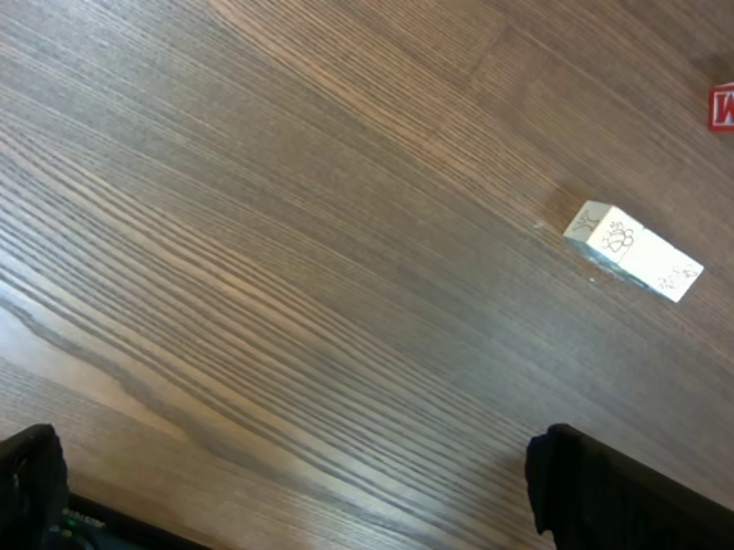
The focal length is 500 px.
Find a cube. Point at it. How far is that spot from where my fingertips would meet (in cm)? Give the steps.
Where the fingertips would meet: pixel (300, 452), depth ≈ 9.5 cm
Cube: pixel (618, 243), depth ≈ 33.4 cm
Forward = object depth - fingertip depth = 33.4 - 9.5 = 23.9 cm
Right of the fingertips ≈ 21.4 cm
Down from the fingertips ≈ -5.6 cm
Straight-line distance = √(forward² + right² + down²) = √(23.9² + 21.4² + (-5.6)²) = 32.6 cm
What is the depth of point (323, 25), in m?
0.31
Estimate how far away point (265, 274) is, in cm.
34.8
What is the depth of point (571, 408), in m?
0.40
